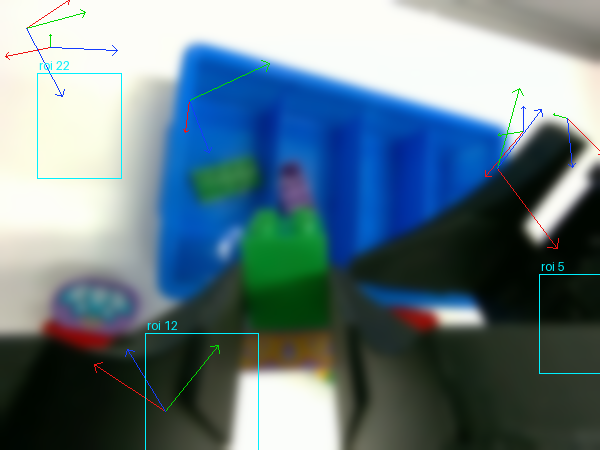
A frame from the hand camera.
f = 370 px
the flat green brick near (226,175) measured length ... 62 mm.
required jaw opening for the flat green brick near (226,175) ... 31 mm.
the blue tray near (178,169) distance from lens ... 274 mm.
